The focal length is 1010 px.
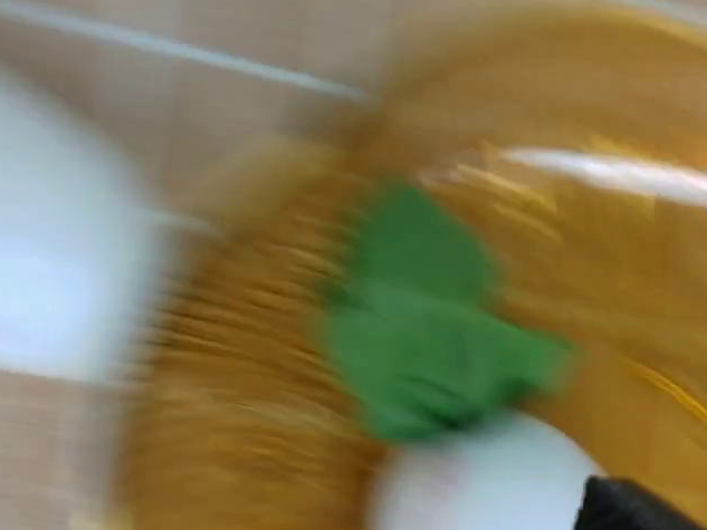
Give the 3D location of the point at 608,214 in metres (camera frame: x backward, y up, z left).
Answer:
(-0.244, 0.012, -0.059)

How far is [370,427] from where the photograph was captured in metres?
0.227

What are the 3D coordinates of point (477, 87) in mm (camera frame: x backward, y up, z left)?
(-240, 41, -28)

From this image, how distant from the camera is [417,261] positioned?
22.1cm

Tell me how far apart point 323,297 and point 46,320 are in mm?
61

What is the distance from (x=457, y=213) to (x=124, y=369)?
84mm

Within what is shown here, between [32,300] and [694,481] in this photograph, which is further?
[694,481]

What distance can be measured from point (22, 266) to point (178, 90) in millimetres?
54

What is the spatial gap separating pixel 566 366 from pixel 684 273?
0.116ft

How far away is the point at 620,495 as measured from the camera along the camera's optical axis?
111mm

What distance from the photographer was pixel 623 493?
112 millimetres

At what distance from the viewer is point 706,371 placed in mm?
260

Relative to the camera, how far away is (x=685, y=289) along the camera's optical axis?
25.4cm

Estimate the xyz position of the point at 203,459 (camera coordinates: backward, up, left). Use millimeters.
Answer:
(-222, -43, 33)

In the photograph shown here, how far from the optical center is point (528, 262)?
0.243 metres

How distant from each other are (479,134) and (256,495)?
0.097 m

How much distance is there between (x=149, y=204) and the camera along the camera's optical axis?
0.742 ft

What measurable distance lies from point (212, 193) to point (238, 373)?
0.042 m

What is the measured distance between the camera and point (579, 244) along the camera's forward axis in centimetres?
24.6
